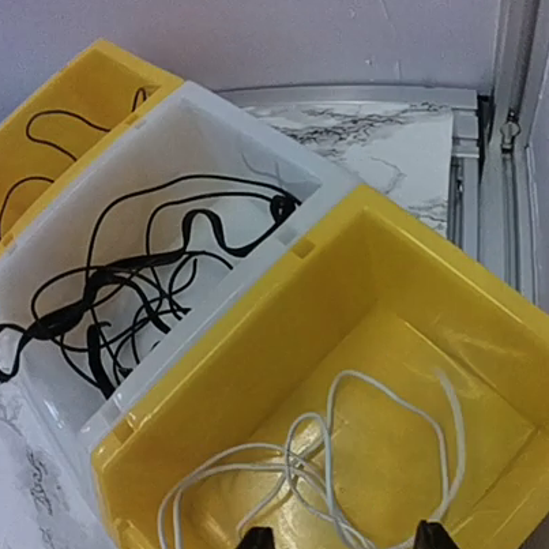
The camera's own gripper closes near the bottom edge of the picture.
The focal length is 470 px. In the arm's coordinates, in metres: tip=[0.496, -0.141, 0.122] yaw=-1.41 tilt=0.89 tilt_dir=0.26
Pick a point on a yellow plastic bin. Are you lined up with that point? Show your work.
Yellow plastic bin: at (105, 82)
Where the gripper would land if lowered vertically: (376, 528)
Gap right in the image ≈ -0.166 m
Gap up in the image ≈ 0.262 m
Image right, in the arm's axes = (cos(yaw), sin(yaw)) = (cos(-1.41), sin(-1.41)) = (0.160, -0.987)
Image up, in the arm's axes = (-sin(yaw), cos(yaw)) = (0.987, 0.160)
Move = gap right · image right + gap up · image up = -0.166 · (0.160, -0.987) + 0.262 · (0.987, 0.160) = (0.232, 0.206) m
Goal = tip + move = (0.496, -0.141) + (0.232, 0.206) = (0.728, 0.065) m
Distance to move = √(0.232² + 0.206²) = 0.310 m
Lined up (within 0.02 m)? 0.310 ≥ 0.02, so no
